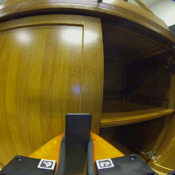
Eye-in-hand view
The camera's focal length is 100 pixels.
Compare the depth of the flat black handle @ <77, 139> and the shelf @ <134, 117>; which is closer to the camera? the flat black handle
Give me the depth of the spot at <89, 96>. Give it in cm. 15 centimeters
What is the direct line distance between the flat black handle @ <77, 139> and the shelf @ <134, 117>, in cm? 14 centimeters
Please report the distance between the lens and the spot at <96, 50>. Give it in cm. 16 centimeters
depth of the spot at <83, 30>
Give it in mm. 150 millimeters
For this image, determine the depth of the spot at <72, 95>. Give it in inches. 6 inches
